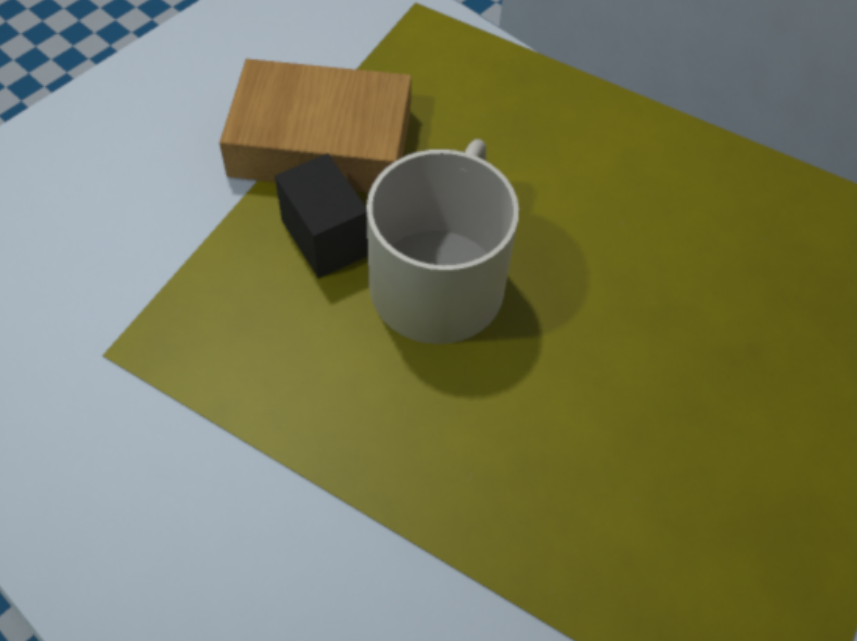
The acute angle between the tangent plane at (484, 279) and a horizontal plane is 90 deg.
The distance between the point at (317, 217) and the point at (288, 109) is 10.8 centimeters.
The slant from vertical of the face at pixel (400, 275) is 0 deg.
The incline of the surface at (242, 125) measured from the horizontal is 0 deg.
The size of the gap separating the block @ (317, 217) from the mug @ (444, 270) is 0.6 centimeters.
